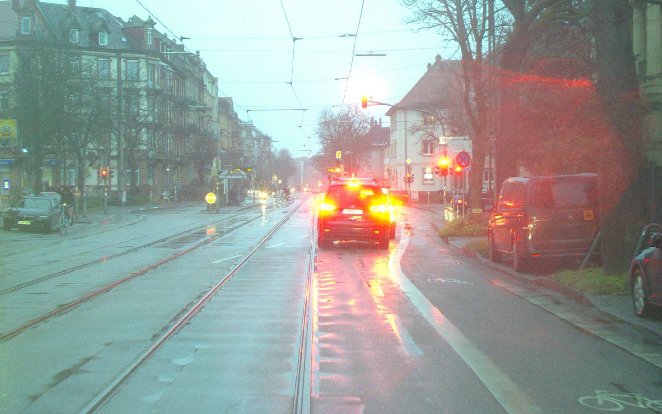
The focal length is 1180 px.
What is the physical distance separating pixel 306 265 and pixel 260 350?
12610mm

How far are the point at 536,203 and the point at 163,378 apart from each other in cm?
1398

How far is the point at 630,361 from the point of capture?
36.4 feet

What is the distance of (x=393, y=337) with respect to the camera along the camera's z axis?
483 inches

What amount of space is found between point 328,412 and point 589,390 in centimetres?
243

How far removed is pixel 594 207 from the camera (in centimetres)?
2211

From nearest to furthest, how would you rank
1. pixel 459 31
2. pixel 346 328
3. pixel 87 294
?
pixel 346 328 → pixel 87 294 → pixel 459 31

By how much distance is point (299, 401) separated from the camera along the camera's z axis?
340 inches

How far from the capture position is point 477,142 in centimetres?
4800

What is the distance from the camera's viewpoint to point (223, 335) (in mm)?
12328

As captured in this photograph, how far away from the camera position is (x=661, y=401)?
9.04 metres

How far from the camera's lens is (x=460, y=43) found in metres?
41.3

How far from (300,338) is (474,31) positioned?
26242 millimetres

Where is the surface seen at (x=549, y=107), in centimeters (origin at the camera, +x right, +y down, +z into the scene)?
(826, -353, 4419)

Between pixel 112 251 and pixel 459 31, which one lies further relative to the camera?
pixel 459 31

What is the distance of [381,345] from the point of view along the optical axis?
11732 millimetres

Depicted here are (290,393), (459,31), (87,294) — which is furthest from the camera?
(459,31)

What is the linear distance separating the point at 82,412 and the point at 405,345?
4284 mm

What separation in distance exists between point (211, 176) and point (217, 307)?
57.3m

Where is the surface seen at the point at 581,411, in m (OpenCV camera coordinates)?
(1.81, 1.48, 8.45)

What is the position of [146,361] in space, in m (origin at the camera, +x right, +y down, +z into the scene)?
(-1.62, 1.40, 10.51)

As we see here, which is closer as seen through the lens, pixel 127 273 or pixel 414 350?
pixel 414 350
